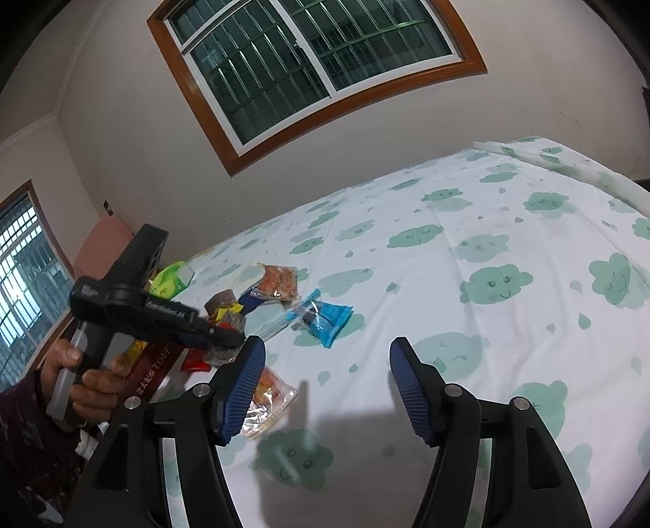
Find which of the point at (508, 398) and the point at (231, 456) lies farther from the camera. The point at (231, 456) is the farther one.
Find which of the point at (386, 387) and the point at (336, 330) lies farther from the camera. The point at (336, 330) is the farther one.
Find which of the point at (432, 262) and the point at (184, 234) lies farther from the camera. The point at (184, 234) is the farther one.
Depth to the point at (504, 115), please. Approximately 78.6 cm.
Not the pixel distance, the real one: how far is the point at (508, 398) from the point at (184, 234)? About 221.1 cm apart.
